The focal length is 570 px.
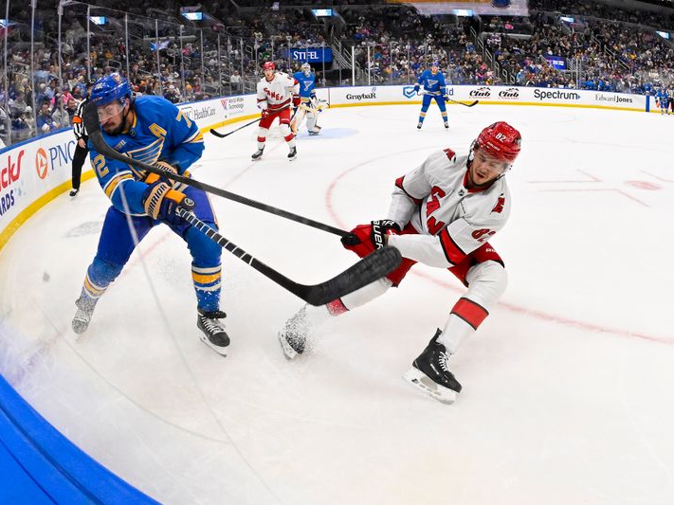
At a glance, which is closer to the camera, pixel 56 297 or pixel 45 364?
pixel 45 364

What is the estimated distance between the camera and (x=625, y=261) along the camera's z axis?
3.85 metres

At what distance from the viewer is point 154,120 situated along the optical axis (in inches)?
97.3

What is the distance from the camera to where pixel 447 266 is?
7.70 ft

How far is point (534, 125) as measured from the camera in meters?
11.7

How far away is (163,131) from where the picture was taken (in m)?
2.51

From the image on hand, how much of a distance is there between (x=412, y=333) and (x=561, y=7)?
27926mm

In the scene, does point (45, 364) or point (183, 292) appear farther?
point (183, 292)

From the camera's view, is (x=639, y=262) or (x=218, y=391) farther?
(x=639, y=262)

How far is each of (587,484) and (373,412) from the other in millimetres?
736

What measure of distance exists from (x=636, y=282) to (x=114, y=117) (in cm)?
305

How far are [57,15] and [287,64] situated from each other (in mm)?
11404

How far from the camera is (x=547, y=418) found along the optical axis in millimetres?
2130

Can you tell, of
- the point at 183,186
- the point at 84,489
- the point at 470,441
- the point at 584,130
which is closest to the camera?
the point at 84,489

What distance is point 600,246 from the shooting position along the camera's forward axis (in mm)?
4162

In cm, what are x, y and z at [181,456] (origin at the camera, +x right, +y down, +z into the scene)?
(-50, 65, 181)

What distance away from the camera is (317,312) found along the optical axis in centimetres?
248

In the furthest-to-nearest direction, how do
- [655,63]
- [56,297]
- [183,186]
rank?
[655,63] > [56,297] > [183,186]

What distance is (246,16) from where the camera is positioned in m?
22.1

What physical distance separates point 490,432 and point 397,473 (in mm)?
423

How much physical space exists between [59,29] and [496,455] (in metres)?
5.92

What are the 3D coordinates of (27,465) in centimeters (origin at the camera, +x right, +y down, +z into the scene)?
(-53, 36, 96)

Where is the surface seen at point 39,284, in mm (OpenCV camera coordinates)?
(-1695, 183, 3199)
